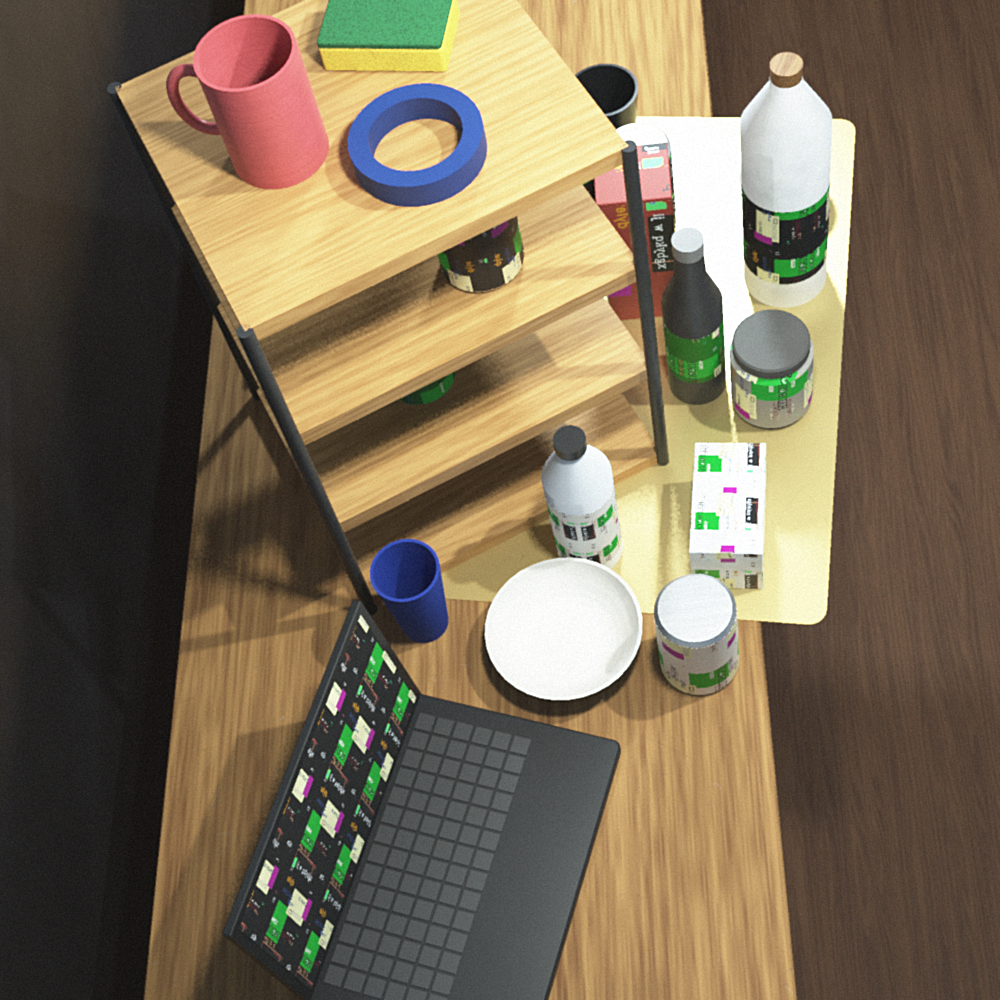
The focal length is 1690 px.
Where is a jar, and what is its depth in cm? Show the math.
Location: (771, 368)
Opposite edges: (771, 309), (771, 427)
Size in pixels = 427 - 309 = 118 px
Real size ≈ 12.0 cm
Distance from the camera = focal length × real size / size in pixels = 1690 × 12.0 / 118 = 171.9 cm
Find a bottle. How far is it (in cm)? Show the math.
Location: (785, 187)
Opposite edges: (741, 179), (830, 179)
Size in pixels = 830 - 741 = 89 px
Real size ≈ 8.6 cm
Distance from the camera = focal length × real size / size in pixels = 1690 × 8.6 / 89 = 163.3 cm
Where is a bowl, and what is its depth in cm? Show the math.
Location: (563, 628)
Opposite edges: (485, 629), (641, 629)
Size in pixels = 641 - 485 = 156 px
Real size ≈ 14.8 cm
Distance from the camera = focal length × real size / size in pixels = 1690 × 14.8 / 156 = 160.3 cm
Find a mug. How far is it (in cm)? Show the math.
Location: (264, 114)
Opposite edges: (202, 39), (323, 160)
Size in pixels = √((323 - 202)² + (160 - 39)²) = 171 px
Real size ≈ 13.1 cm
Distance from the camera = focal length × real size / size in pixels = 1690 × 13.1 / 171 = 129.5 cm
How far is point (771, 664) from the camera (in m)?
2.384
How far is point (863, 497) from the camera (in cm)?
250.0
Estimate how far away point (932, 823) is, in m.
2.236
